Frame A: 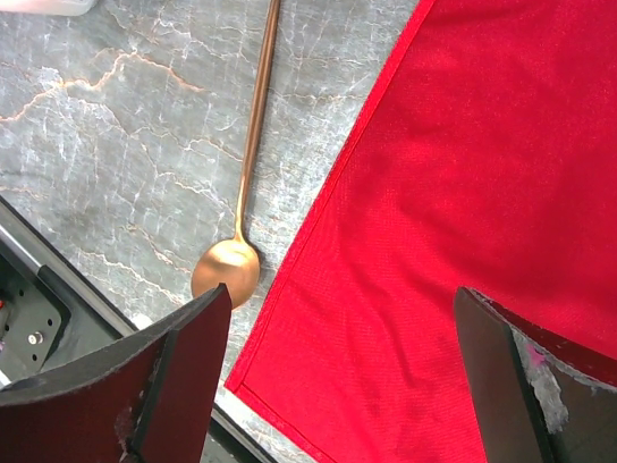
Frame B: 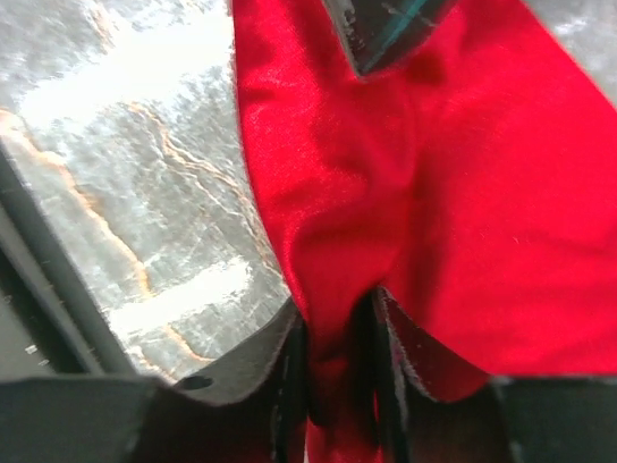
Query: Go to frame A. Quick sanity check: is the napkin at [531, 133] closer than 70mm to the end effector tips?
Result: Nope.
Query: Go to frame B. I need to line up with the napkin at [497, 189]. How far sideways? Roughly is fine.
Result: It's 53mm right.
